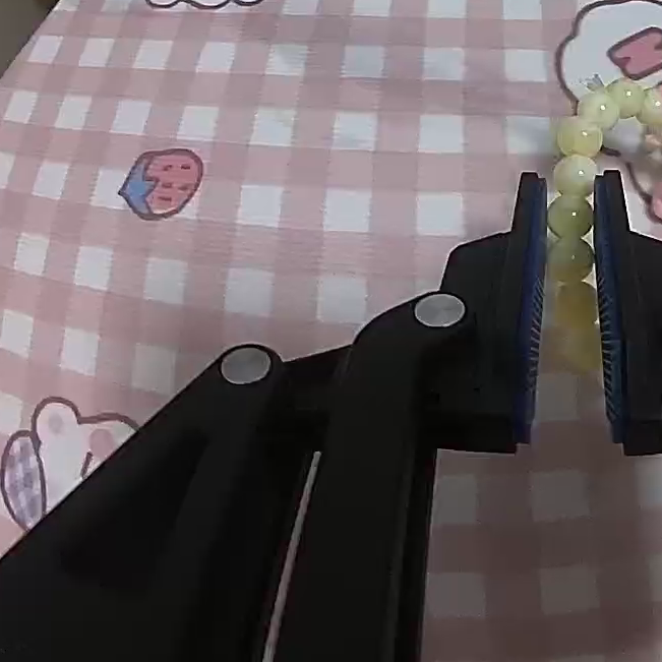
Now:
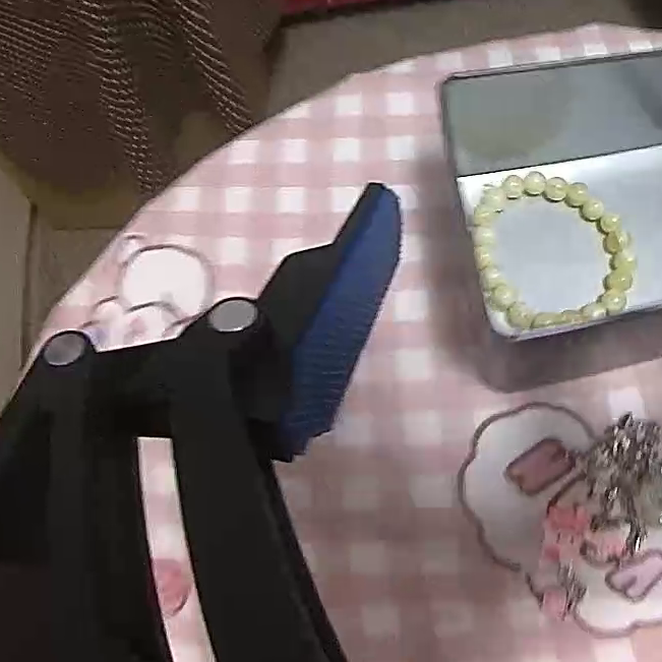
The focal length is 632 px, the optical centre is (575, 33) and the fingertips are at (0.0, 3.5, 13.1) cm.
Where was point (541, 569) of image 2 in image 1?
[644, 156]
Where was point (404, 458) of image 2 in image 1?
[499, 31]
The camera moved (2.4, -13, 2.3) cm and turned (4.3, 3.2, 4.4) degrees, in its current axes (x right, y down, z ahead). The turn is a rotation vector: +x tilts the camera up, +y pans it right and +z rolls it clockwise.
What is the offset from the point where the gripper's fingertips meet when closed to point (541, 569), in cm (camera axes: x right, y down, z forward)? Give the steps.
In image 1: (644, 156)
Lens distortion: too large to triangulate
Depth by eye ≈ 15.2 cm
Right of the camera ≈ -1.1 cm
Down from the camera ≈ 17.7 cm
Offset = (right, down, depth) − fingertips = (-1.1, 17.7, 15.2) − (0.0, 3.5, 13.1) = (-1.1, 14.2, 2.1) cm
Would closing now pinch that exact spot? no
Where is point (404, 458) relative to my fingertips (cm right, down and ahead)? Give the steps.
In image 1: (499, 31)
Lens distortion: too large to triangulate
Depth by eye ≈ 17.5 cm
Right of the camera ≈ -5.9 cm
Down from the camera ≈ 14.6 cm
Offset = (right, down, depth) − fingertips = (-5.9, 14.6, 17.5) − (0.0, 3.5, 13.1) = (-5.9, 11.1, 4.4) cm
Would closing now pinch that exact spot? no
